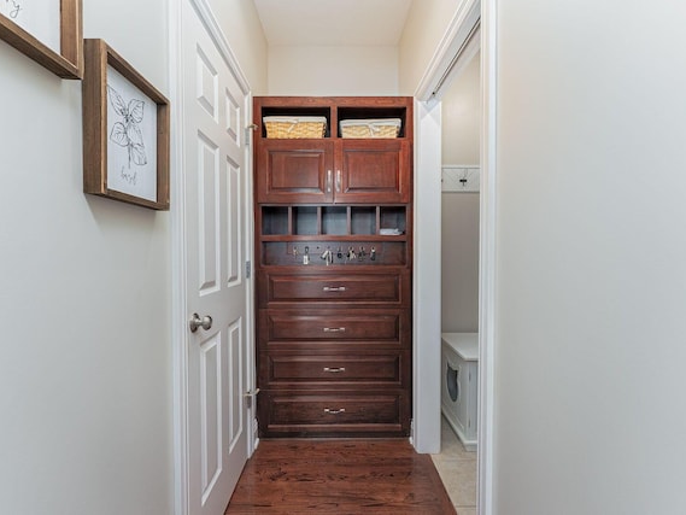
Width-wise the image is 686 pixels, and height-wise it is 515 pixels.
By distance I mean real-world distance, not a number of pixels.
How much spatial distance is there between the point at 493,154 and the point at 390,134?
135cm

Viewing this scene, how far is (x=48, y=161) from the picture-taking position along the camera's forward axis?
70 centimetres

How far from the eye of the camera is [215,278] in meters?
1.66

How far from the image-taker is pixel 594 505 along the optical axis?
757mm

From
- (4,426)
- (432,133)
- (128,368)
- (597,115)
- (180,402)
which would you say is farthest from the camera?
(432,133)

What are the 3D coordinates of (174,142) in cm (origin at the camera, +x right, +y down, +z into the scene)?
(-53, -36, 124)

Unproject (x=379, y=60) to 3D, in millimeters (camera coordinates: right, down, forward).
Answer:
(265, -1451, 2935)

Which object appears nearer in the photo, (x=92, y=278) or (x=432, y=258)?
(x=92, y=278)

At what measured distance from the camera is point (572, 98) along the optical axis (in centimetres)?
83

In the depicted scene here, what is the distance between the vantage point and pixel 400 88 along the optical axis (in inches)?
113

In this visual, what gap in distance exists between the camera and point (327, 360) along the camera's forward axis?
8.04ft

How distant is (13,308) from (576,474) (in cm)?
108

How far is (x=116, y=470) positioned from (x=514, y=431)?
101 centimetres

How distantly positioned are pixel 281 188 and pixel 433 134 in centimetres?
95

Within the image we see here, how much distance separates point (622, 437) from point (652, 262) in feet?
1.00

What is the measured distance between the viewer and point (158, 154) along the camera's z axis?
111 cm

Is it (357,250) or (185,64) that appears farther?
(357,250)

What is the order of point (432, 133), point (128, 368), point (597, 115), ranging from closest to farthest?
point (597, 115), point (128, 368), point (432, 133)

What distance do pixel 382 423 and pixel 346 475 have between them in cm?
47

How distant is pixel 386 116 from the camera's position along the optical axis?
2.62 metres

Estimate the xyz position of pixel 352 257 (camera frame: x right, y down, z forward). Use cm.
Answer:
(6, 0, 260)

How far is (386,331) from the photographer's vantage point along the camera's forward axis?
2.45m

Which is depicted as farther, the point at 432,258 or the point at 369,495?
the point at 432,258
